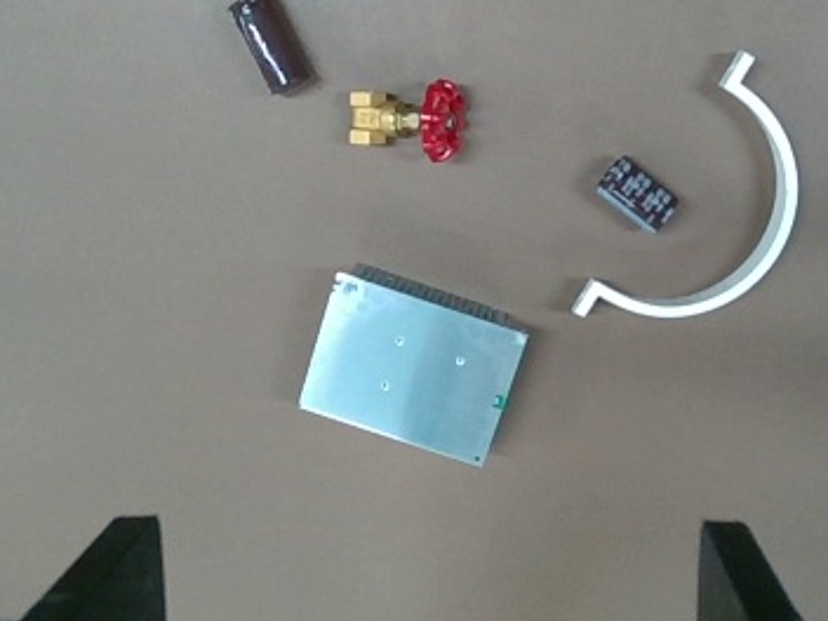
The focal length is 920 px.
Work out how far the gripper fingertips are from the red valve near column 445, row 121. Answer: around 42.0 centimetres
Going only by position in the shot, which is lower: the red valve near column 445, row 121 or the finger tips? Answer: the finger tips
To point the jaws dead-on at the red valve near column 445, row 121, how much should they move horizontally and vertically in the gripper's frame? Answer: 1.6 centimetres to the left / 9.2 centimetres up
